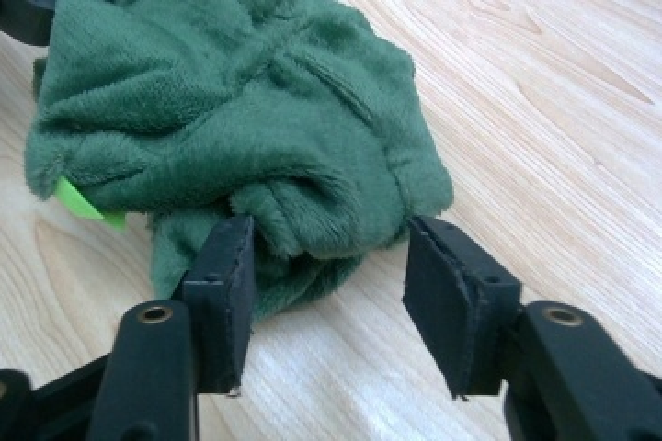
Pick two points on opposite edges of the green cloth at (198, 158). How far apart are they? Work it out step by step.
True size: about 13.5 cm
Opposite edges: (26, 158), (438, 158)
Size in the image = 438 - 26 = 412 px
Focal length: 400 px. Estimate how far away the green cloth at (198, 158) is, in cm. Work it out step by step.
Depth = focal length * true size / size in the image = 400 * 13.5 / 412 = 13.1 cm
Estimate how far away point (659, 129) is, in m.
0.210
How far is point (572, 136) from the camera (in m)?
0.203
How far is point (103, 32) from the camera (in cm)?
12.8
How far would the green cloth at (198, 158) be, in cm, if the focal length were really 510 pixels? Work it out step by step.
Depth = focal length * true size / size in the image = 510 * 13.5 / 412 = 16.7 cm
